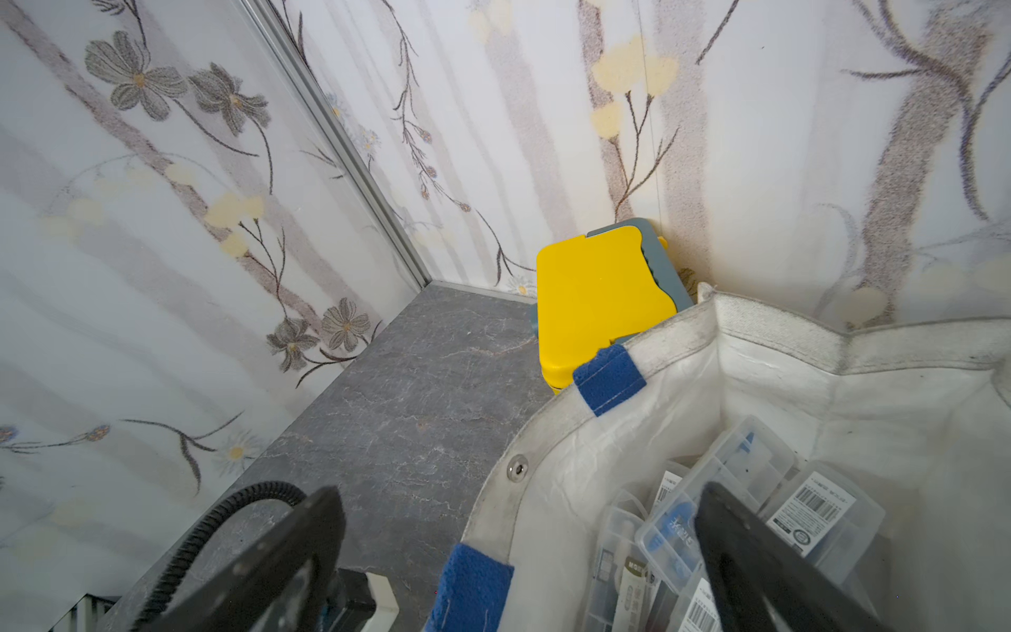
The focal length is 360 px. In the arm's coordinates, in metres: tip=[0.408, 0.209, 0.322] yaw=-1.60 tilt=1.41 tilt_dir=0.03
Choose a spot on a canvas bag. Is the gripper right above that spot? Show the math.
Canvas bag: at (886, 402)
Going straight down, the gripper lands: below the image
Error right in the image ≈ 0.170 m
Error up in the image ≈ 0.082 m
Image right, in the arm's axes = (cos(yaw), sin(yaw)) = (cos(-1.60), sin(-1.60)) = (-0.029, -1.000)
Image up, in the arm's axes = (-sin(yaw), cos(yaw)) = (1.000, -0.029)
Move = error right × image right + error up × image up = 0.170 × (-0.029, -1.000) + 0.082 × (1.000, -0.029) = (0.077, -0.172) m
New position = tip + move = (0.408, 0.209) + (0.077, -0.172) = (0.485, 0.037) m
Distance to move = √(0.077² + (-0.172)²) = 0.188 m
Lined up (within 0.02 m)? 0.188 ≥ 0.02, so no
